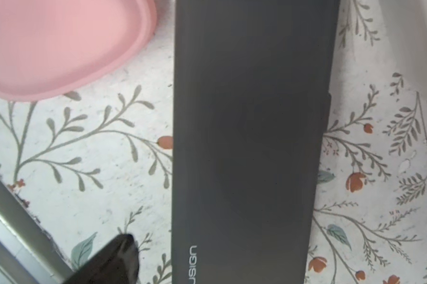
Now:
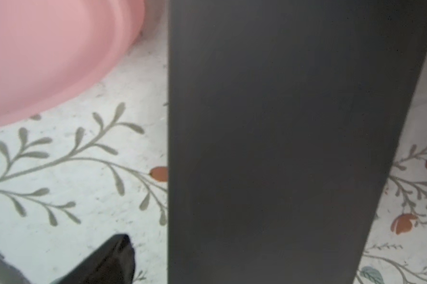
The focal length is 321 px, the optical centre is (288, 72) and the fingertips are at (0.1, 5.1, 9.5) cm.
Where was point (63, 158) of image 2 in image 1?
[94, 131]
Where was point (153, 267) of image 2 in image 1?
[158, 230]
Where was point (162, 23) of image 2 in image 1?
[169, 25]
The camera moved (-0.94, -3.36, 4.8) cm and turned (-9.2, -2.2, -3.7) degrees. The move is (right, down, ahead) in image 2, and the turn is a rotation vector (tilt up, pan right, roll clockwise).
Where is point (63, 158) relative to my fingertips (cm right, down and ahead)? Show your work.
Match in image 1: (94, 131)
Lens distortion: small
With the camera's turn undone = (94, 131) rotated by (9.2, 2.2, 3.7) degrees = (111, 66)
Shift in y = 66 - 158 = -92 px
Pixels from centre = 66 - 72 = -6 px
Depth = (focal length * move down - pixels from centre * move ahead) / shift = (321 * (-3.36) - (-6) * 4.8) / (-92) = (-1078.56 - (-28.8)) / (-92) = -1049.76 / (-92) = 11.4 cm
Right of the camera ~ -8.0 cm
Down from the camera ~ 2.9 cm
Offset = (right, down, depth) - fingertips = (-8.0, 2.9, 11.4) - (0.1, 5.1, 9.5) = (-8.1, -2.2, 1.9) cm
Would closing now pinch that exact spot? no
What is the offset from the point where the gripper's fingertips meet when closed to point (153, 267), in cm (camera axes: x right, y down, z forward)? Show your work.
Match in image 1: (158, 230)
Lens distortion: small
With the camera's turn undone = (158, 230) rotated by (9.2, 2.2, 3.7) degrees = (172, 161)
Shift in y = 161 - 267 = -106 px
Pixels from centre = 161 - 72 = 89 px
Depth = (focal length * move down - pixels from centre * move ahead) / shift = (321 * (-3.36) - 89 * 4.8) / (-106) = (-1078.56 - 427.2) / (-106) = -1505.76 / (-106) = 14.2 cm
Right of the camera ~ -6.0 cm
Down from the camera ~ 8.1 cm
Offset = (right, down, depth) - fingertips = (-6.0, 8.1, 14.2) - (0.1, 5.1, 9.5) = (-6.1, 3.0, 4.7) cm
Would closing now pinch that exact spot? no
